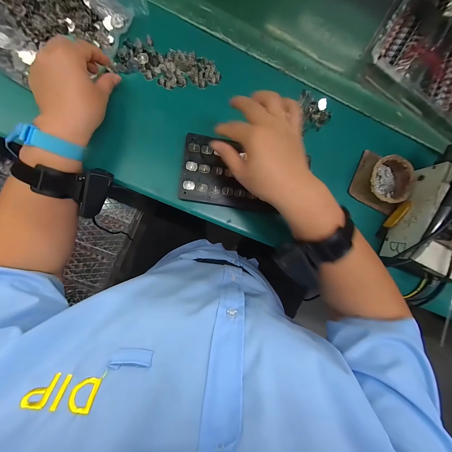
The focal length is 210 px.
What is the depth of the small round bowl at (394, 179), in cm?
39.2
